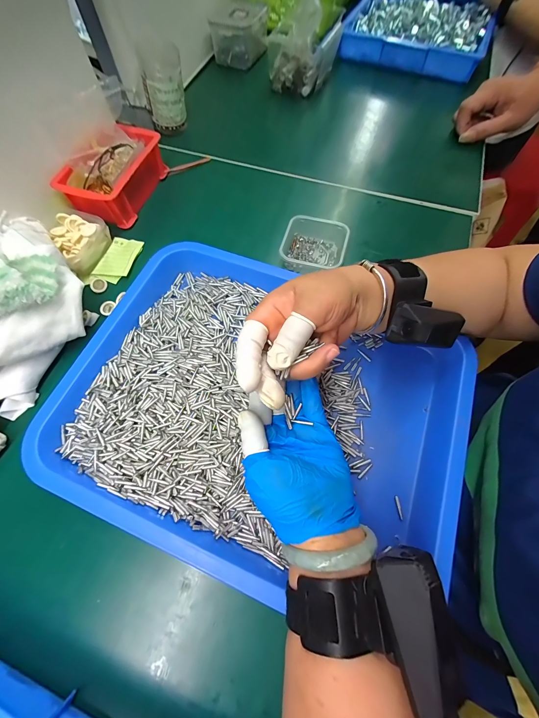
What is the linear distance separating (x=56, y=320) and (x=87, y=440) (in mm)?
130

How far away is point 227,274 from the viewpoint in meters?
0.354

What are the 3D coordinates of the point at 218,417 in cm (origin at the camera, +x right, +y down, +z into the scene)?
(-5.2, 5.9, 28.2)

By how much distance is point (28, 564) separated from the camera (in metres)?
0.253

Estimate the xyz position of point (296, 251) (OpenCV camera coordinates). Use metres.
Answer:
(0.037, -0.149, 0.385)

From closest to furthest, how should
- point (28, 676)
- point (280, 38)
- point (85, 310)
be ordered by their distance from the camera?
point (28, 676), point (85, 310), point (280, 38)

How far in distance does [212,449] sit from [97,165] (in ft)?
1.358

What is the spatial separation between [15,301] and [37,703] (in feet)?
1.012

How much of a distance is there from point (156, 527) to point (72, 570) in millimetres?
100

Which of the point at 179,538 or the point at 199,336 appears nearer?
the point at 179,538

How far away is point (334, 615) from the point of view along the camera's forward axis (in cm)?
16.0

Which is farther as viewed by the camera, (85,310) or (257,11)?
(257,11)

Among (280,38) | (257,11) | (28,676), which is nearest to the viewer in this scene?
(28,676)

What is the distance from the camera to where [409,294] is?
0.243 m

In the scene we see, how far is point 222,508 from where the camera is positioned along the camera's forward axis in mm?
256

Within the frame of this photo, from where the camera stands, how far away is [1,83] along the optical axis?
0.357 metres

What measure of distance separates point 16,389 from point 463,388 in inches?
18.24

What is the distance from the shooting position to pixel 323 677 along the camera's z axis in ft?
0.495

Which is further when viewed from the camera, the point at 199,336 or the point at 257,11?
the point at 257,11

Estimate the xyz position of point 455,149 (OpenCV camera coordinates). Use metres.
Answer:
(0.341, -0.384, 0.510)

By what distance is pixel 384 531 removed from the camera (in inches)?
9.92

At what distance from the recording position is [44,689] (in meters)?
0.210

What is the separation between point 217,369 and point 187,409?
2.11 inches
